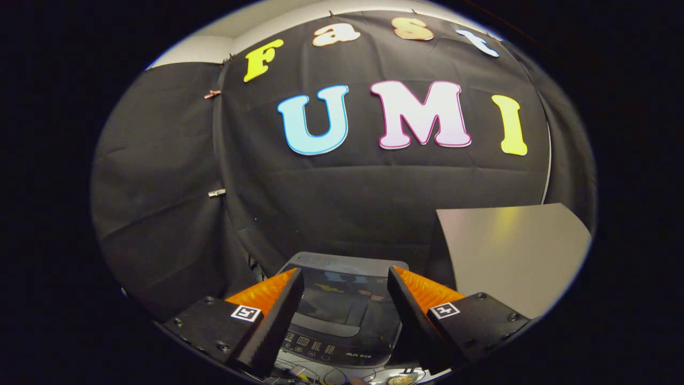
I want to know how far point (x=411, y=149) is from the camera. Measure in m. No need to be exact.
Point (x=411, y=149) is at a depth of 0.58 m.
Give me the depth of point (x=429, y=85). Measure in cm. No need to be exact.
The range from the camera to point (x=429, y=85) is 46 cm.
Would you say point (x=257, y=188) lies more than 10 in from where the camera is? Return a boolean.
True
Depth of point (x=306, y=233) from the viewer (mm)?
Seen from the camera, point (x=306, y=233) lies at a depth of 838 mm.
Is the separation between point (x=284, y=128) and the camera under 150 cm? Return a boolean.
True
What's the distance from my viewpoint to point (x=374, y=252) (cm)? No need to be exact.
The distance between the lens and point (x=374, y=252) is 77 cm.
